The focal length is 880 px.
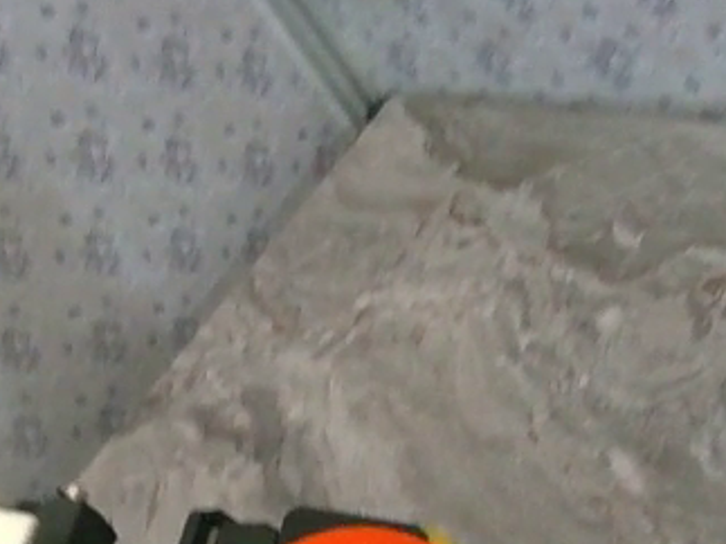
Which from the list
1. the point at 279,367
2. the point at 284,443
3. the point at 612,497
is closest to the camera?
the point at 612,497

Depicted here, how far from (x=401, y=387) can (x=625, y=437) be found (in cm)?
16.9

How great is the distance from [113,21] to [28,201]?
0.173m

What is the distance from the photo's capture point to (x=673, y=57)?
2.098 ft

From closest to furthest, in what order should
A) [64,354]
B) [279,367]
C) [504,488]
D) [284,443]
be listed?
1. [504,488]
2. [284,443]
3. [279,367]
4. [64,354]

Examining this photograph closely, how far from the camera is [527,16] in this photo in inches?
27.53

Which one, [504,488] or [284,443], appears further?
[284,443]

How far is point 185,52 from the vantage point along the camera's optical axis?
82.2cm

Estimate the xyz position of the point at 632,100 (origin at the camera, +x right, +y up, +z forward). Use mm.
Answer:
(200, 127, 697)

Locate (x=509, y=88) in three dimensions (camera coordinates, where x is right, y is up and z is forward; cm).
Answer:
(12.2, 15.4, 78.3)

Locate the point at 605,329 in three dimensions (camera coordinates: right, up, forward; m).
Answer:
(0.150, -0.037, 0.563)

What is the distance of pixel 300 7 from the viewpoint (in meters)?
0.870

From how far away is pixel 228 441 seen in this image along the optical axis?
2.232ft

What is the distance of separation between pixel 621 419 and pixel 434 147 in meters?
0.353

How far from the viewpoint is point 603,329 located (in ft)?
1.851

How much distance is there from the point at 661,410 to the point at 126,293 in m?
0.511

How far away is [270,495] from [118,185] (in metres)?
0.343

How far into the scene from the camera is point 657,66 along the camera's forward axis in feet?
2.151

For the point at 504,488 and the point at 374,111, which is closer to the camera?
the point at 504,488

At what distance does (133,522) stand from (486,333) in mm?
317

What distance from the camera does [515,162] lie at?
0.722 meters

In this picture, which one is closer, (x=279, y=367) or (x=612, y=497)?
(x=612, y=497)

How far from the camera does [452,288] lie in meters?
0.661
